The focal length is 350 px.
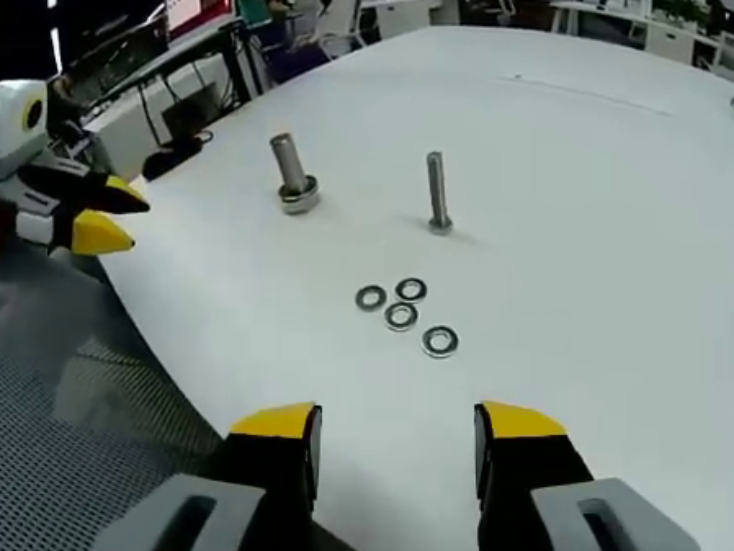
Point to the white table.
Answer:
(623, 193)

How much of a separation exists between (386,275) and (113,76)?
14.787 feet

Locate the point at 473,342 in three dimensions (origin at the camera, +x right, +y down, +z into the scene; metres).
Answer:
(0.057, 0.037, 0.178)

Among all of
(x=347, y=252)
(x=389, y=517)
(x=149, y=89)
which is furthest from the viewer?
(x=149, y=89)

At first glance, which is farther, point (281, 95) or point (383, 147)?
point (281, 95)

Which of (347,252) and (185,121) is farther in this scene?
(185,121)

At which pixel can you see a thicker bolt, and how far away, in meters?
[290,170], 0.271 meters

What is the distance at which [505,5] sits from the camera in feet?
10.506

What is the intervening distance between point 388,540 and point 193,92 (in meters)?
2.397

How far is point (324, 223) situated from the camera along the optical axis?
27.7cm

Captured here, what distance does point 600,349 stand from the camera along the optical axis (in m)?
0.154

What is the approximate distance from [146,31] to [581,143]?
472.4 centimetres

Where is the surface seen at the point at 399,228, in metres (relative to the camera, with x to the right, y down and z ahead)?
(0.024, -0.035, 0.254)

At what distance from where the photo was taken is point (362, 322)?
20.3 cm

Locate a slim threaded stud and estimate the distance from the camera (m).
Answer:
(440, 190), 0.216 m

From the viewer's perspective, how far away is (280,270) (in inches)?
9.83

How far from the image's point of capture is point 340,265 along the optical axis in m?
0.240

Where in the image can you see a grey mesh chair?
(66,455)

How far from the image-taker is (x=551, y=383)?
151 millimetres

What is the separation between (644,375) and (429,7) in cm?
392.5

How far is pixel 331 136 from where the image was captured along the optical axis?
1.303 ft
